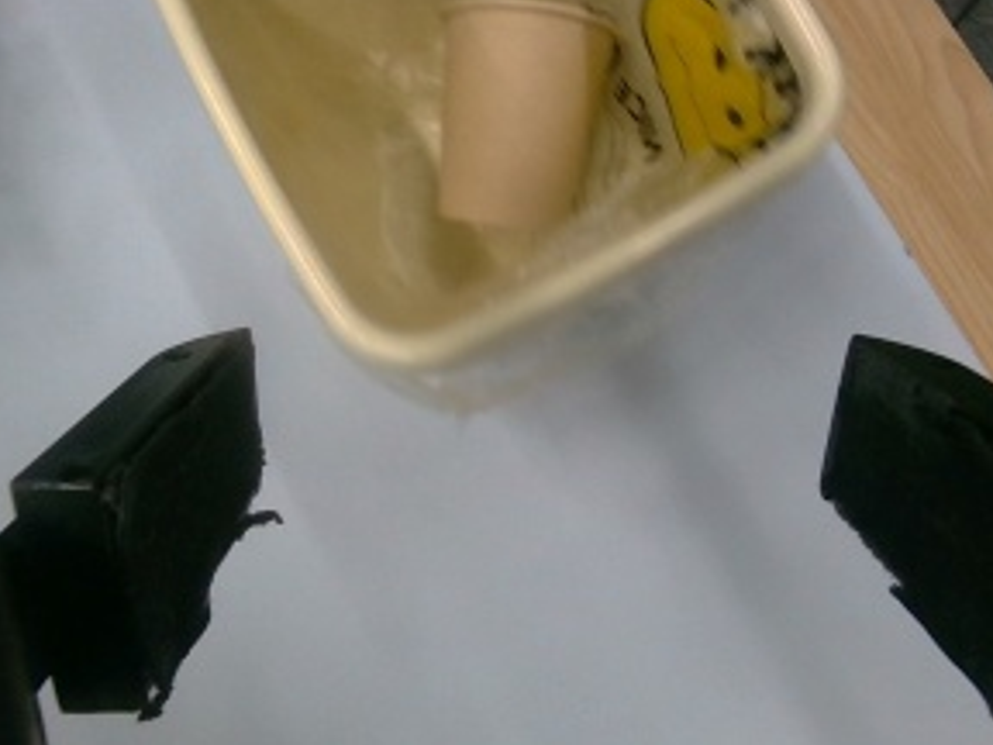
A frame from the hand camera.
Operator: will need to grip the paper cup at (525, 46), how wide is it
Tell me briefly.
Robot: Around 6.5 centimetres, I'd say.
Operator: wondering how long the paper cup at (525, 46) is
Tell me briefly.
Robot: 9.2 centimetres.
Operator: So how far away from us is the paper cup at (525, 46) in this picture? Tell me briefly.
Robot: Maybe 30.4 centimetres.
